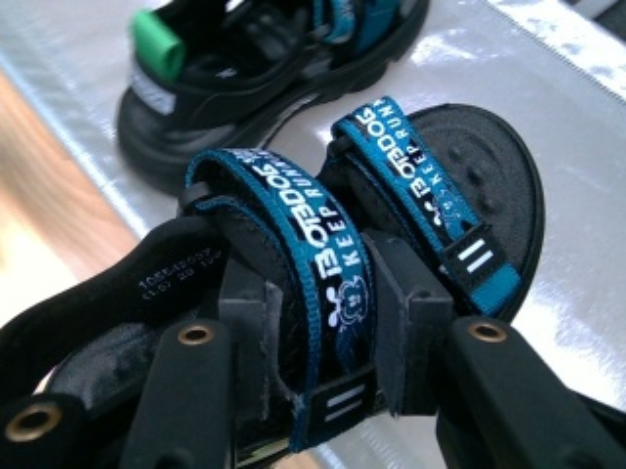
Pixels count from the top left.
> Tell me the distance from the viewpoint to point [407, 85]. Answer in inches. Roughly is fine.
9
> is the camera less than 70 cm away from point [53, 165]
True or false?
True.
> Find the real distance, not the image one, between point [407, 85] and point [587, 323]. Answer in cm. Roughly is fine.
15
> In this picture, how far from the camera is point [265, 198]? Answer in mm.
80
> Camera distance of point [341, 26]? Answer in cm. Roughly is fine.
19
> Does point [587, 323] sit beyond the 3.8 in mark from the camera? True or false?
True.
